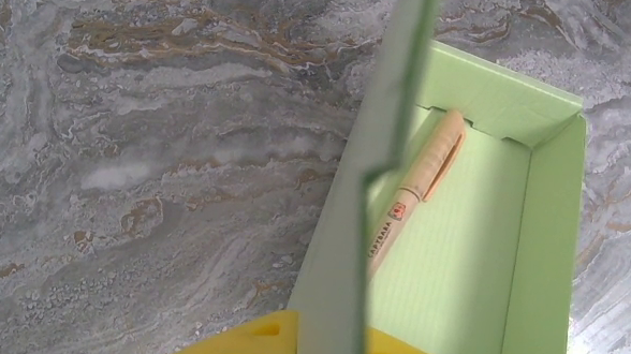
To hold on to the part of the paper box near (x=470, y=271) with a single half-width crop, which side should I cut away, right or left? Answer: left
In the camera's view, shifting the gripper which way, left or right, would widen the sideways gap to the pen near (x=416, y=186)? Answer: left
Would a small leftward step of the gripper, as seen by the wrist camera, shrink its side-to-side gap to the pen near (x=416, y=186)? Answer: no
